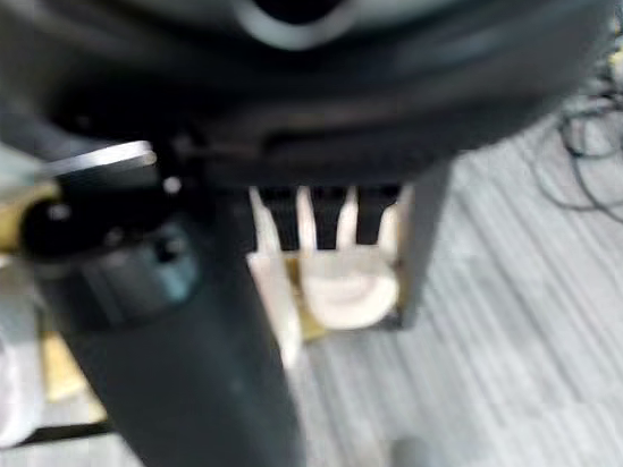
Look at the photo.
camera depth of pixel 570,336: 51 cm
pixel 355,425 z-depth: 54 cm
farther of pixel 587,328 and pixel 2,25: Pixel 587,328
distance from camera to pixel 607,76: 63 cm
